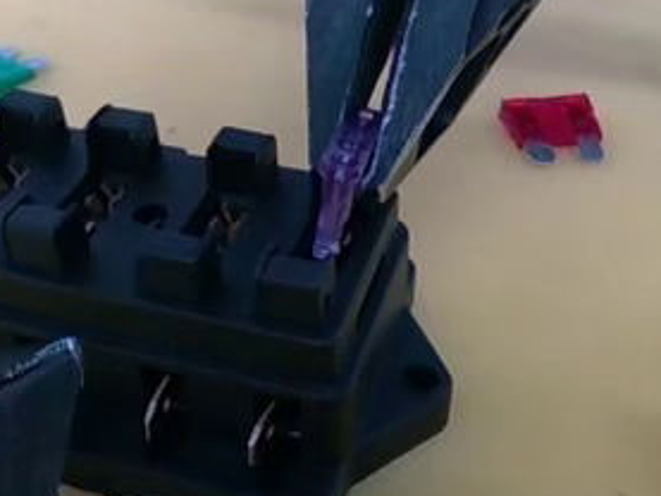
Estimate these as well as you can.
Query: Length of the straight line joining the surface at <27, 299> and the surface at <268, 277>?
1. 3.5 centimetres
2. 5.8 centimetres
Result: 1
Query: Say the depth of the surface at <27, 299>.
1. 3.5 centimetres
2. 12.5 centimetres
3. 6.6 centimetres
Result: 2
Query: How far off is the surface at <63, 416> from the surface at <125, 456>?
1. 1.9 centimetres
2. 3.3 centimetres
3. 6.0 centimetres
Result: 2
Query: What's the z-distance of the surface at <425, 435> from the camera?
1. 28.3 centimetres
2. 14.0 centimetres
Result: 2
